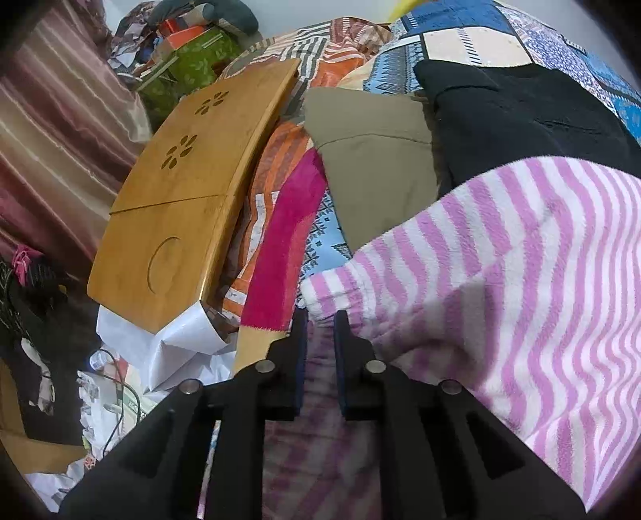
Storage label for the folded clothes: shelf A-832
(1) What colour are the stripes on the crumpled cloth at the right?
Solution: Pinkish purple on white
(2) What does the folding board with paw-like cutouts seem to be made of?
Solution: Wood
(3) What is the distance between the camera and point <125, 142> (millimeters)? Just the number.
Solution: 833
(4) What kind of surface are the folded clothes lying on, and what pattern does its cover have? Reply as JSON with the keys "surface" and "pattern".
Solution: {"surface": "bed", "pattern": "patchwork"}
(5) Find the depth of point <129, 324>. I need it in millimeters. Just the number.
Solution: 325
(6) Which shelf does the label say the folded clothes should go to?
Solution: A-832
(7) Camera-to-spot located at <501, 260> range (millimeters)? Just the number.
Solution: 67
